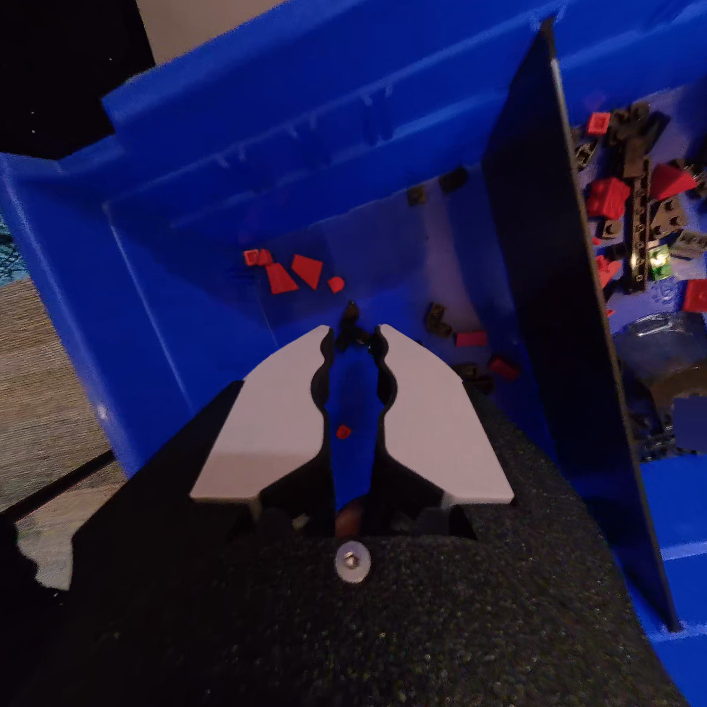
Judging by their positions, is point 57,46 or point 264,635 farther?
point 57,46

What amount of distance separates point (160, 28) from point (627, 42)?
0.666 feet

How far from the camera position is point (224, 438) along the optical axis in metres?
0.077

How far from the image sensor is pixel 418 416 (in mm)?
83

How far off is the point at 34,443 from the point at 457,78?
1522 mm

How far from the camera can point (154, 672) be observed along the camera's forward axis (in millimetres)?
40

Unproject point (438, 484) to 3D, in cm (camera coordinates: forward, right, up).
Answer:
(6.6, 1.8, -2.8)

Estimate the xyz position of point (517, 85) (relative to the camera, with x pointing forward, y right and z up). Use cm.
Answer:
(9.6, 5.2, 8.5)

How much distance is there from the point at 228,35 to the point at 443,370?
0.319ft

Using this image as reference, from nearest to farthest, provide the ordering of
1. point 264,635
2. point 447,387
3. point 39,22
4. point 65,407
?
1. point 264,635
2. point 447,387
3. point 39,22
4. point 65,407

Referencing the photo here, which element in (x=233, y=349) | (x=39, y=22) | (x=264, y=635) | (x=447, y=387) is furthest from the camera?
(x=39, y=22)

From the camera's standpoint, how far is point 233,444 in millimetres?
75

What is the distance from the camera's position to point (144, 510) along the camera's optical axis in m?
0.062

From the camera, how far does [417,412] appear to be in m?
0.084

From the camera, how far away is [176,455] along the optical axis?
0.238 feet

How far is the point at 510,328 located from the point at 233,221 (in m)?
0.147

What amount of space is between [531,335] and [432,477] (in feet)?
0.381

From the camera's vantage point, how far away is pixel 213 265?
14.3 centimetres

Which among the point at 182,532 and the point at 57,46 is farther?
the point at 57,46

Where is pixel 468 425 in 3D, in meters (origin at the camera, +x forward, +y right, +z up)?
(0.080, 0.030, -0.019)

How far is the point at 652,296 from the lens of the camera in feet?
0.507

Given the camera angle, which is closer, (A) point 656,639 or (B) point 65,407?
(A) point 656,639

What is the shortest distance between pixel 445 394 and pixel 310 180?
9.6 centimetres
